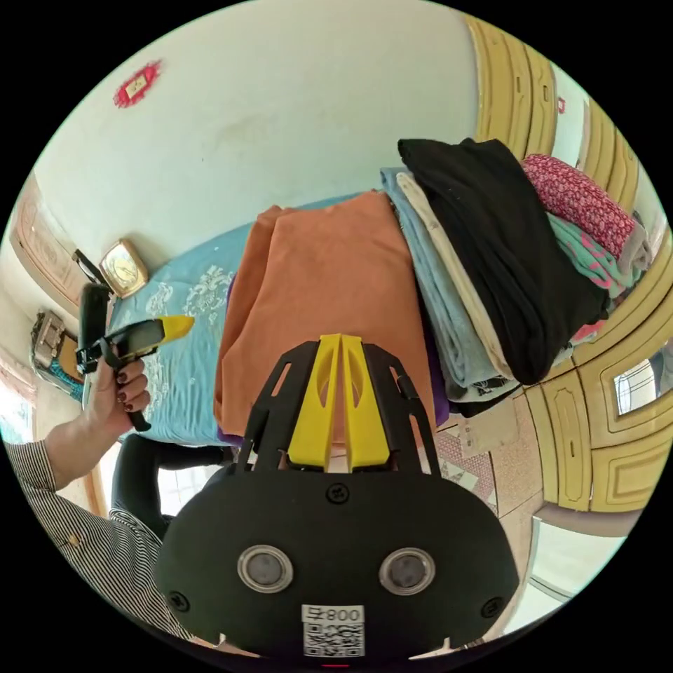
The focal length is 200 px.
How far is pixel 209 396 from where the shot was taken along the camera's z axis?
21.46 inches

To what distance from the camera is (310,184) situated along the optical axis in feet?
2.882

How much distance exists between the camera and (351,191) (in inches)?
37.46

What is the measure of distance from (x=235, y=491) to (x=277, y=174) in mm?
1226

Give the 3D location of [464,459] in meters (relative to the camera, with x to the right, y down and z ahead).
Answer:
(0.730, 0.686, 0.890)

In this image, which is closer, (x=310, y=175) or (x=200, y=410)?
(x=200, y=410)

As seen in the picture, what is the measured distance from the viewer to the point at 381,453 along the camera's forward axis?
0.200ft

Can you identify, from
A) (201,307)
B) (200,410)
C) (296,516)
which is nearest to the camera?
(296,516)

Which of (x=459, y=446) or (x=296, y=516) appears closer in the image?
(x=296, y=516)

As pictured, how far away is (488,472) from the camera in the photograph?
2.678ft

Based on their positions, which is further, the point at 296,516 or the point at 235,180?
the point at 235,180

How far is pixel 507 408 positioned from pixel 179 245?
93.40 inches

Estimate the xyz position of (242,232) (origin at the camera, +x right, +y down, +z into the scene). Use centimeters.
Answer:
(-55.5, -62.7, 94.7)

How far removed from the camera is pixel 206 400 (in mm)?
540

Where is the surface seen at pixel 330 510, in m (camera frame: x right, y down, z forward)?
(-0.002, 0.044, 0.040)

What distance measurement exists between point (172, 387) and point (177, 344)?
195 mm

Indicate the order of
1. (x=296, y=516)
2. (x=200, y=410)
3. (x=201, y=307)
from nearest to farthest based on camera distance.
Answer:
(x=296, y=516) < (x=200, y=410) < (x=201, y=307)

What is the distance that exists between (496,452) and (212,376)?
1500 millimetres

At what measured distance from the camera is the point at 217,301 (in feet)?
2.443

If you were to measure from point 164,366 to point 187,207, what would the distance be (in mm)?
913

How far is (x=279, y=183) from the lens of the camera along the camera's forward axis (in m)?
0.833

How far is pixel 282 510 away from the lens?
39 mm

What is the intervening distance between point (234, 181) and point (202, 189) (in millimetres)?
194
